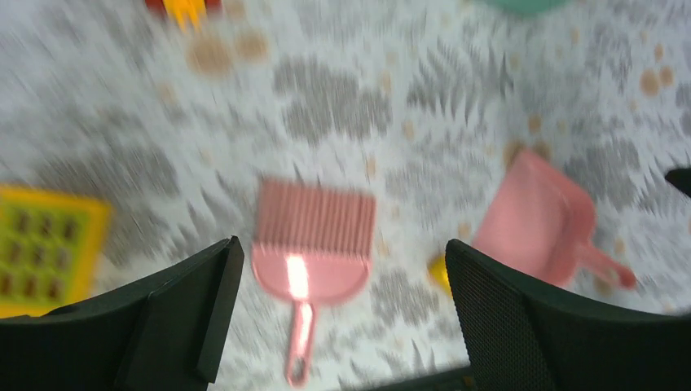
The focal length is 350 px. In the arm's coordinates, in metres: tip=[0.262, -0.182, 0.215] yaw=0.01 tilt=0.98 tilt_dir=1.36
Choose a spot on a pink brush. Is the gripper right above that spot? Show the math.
Pink brush: pixel (314, 245)
Going straight down, the gripper lands at: (279, 232)
Gap right in the image ≈ 0.035 m
Gap up in the image ≈ -0.013 m
Image right, in the arm's axes = (cos(yaw), sin(yaw)) = (cos(0.01), sin(0.01)) = (1.000, 0.010)
Image up, in the arm's axes = (-sin(yaw), cos(yaw)) = (-0.010, 1.000)
Move = gap right × image right + gap up × image up = 0.035 × (1.000, 0.010) + (-0.013) × (-0.010, 1.000) = (0.035, -0.013) m
Target = tip + move = (0.262, -0.182) + (0.035, -0.013) = (0.297, -0.195) m
Length of the move = √(0.035² + (-0.013)²) = 0.037 m
Lined up (within 0.02 m)? 0.037 ≥ 0.02, so no
